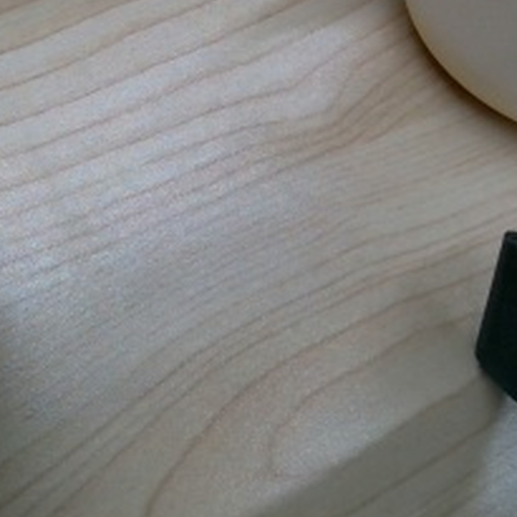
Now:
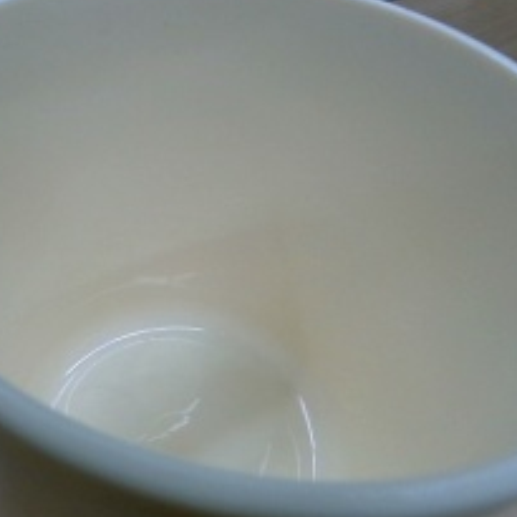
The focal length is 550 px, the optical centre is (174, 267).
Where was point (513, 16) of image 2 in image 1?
out of view
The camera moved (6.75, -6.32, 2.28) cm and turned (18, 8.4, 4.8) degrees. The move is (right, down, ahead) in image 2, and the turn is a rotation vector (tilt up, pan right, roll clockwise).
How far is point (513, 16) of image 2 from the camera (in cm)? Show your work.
In image 1: out of view, so can't triangulate
Depth by eye ≈ 32.3 cm
